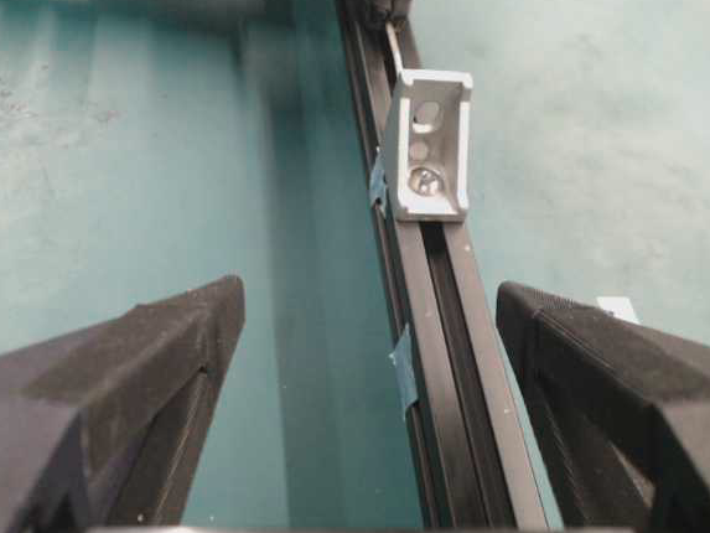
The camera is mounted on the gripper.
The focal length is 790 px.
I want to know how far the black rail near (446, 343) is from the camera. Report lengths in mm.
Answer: 184 millimeters
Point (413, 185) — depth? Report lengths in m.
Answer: 0.209 meters
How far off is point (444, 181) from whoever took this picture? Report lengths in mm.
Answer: 212 millimeters
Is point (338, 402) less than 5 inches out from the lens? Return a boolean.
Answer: false
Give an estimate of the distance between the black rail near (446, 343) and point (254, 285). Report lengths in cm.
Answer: 6.8 centimeters
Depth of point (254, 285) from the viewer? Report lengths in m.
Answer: 0.229 meters
